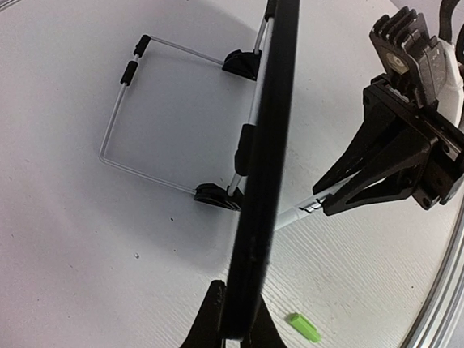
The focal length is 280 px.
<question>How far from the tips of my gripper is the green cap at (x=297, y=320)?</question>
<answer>198 mm</answer>
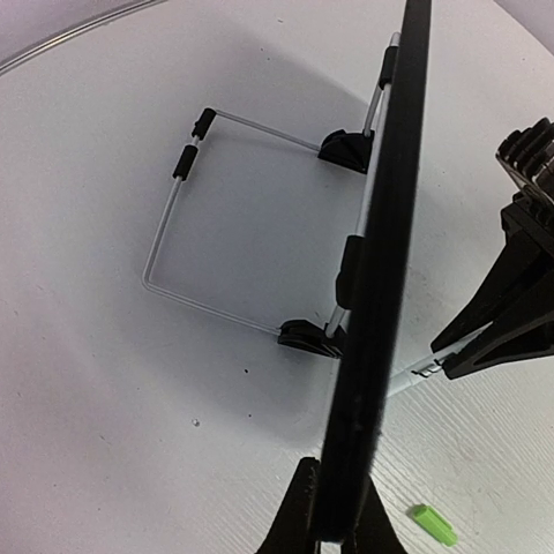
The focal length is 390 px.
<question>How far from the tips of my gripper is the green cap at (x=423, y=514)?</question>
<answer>197 mm</answer>
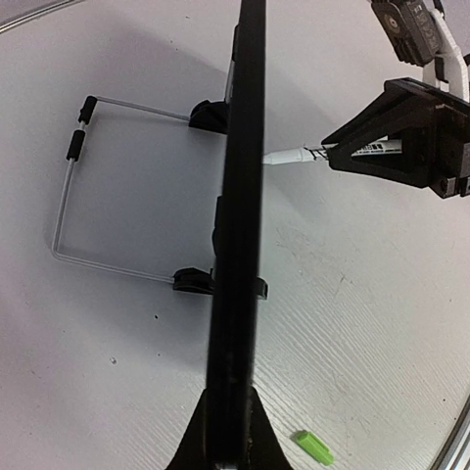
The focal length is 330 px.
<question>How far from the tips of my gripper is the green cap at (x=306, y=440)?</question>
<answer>197 mm</answer>
